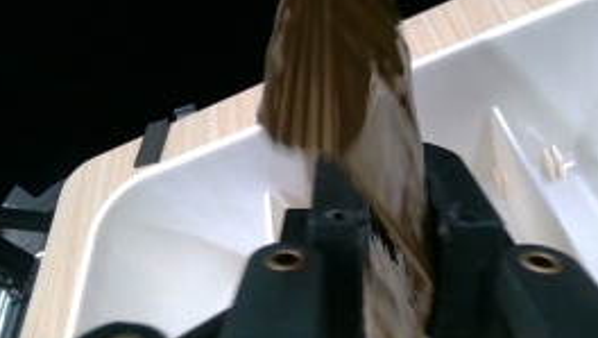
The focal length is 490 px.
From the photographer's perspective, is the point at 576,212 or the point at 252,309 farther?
the point at 576,212

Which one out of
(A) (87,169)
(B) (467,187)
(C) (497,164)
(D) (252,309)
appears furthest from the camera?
(A) (87,169)

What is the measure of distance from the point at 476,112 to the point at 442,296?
0.14 meters

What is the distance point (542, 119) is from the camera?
8.36 inches

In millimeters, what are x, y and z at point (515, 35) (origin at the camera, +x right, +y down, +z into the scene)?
(83, -51, 180)

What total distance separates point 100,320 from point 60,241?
0.669 ft

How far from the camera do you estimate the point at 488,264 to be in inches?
2.93

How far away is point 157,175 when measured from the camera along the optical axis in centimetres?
21.6

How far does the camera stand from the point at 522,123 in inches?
8.38

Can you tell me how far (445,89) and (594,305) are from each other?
0.484 ft

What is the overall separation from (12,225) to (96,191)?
1.06m

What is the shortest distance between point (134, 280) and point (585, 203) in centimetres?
20.4

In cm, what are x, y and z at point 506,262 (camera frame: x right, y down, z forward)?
(3.0, 1.3, 6.9)

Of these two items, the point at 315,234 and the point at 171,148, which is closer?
the point at 315,234

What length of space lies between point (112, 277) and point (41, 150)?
3.873 feet

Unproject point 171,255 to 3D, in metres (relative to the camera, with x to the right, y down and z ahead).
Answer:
(-0.059, 0.040, 0.237)

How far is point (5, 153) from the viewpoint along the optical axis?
124.0 centimetres

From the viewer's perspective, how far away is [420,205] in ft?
0.27

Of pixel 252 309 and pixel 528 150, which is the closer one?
pixel 252 309

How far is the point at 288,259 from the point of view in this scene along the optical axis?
7.4 centimetres

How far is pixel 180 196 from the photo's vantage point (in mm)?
225

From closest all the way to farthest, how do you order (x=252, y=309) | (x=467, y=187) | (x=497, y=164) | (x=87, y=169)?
(x=252, y=309) < (x=467, y=187) < (x=497, y=164) < (x=87, y=169)

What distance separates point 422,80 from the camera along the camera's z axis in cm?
19.1
